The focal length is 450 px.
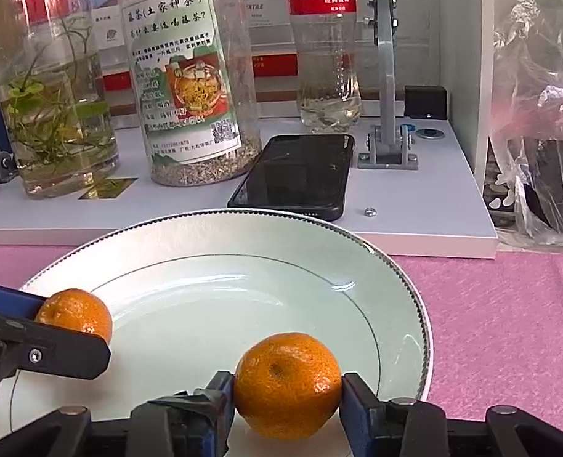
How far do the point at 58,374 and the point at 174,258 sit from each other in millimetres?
115

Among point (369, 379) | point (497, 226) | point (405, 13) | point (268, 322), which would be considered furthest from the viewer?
point (405, 13)

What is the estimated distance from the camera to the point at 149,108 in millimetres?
318

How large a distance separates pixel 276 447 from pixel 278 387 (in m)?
0.045

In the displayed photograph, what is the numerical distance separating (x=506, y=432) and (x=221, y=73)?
291mm

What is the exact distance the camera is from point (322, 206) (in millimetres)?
273

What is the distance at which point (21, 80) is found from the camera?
0.316m

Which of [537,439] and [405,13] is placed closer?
[537,439]

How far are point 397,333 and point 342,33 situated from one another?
0.297m

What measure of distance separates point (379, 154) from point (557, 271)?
0.158 m

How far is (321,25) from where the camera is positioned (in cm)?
37.3

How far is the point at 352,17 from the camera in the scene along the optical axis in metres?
0.373

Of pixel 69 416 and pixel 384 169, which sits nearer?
pixel 69 416

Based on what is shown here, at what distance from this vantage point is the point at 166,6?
276 millimetres

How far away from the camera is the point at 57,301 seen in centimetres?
17.7

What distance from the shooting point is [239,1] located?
0.999ft

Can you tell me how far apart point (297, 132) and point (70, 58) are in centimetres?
21.1

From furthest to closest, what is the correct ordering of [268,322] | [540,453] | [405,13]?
1. [405,13]
2. [268,322]
3. [540,453]

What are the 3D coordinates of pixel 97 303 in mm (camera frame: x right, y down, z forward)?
(-80, 31, 186)

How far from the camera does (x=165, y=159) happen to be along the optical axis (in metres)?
0.333

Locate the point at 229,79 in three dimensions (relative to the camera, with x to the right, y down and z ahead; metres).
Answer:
(-0.037, -0.106, 0.314)

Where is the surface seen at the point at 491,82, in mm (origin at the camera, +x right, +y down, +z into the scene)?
(166, -119, 327)

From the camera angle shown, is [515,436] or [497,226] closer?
[515,436]
